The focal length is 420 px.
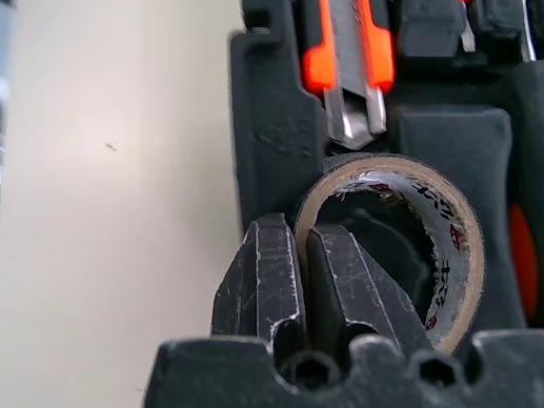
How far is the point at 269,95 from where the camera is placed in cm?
12.2

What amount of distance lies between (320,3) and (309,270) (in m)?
0.094

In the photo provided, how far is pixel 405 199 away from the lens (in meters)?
0.113

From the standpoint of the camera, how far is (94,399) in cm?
12.1

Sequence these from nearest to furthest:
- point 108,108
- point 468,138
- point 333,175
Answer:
point 333,175 < point 468,138 < point 108,108

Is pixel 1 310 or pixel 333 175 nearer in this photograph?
pixel 333 175

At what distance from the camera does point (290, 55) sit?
12.6 centimetres

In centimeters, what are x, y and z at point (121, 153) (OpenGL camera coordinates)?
(-5.2, 1.8, -14.3)

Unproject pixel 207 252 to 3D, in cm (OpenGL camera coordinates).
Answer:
(-2.0, -1.6, -13.3)

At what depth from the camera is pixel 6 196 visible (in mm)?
138

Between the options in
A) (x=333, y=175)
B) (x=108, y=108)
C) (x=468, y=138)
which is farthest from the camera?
(x=108, y=108)

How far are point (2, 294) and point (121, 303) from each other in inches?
1.51

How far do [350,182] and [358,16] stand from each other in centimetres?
6.6

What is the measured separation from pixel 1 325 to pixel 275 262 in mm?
103

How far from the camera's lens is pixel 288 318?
6.2 centimetres

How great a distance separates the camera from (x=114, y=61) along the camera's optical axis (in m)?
0.154

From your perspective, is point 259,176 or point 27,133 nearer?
point 259,176

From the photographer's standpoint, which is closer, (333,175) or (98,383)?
(333,175)

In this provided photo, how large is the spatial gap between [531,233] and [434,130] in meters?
0.040

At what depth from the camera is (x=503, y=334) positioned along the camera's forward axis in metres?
0.051

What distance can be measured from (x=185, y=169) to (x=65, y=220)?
0.141 feet

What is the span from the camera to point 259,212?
113 millimetres

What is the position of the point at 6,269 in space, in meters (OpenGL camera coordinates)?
(-0.085, -0.021, -0.131)
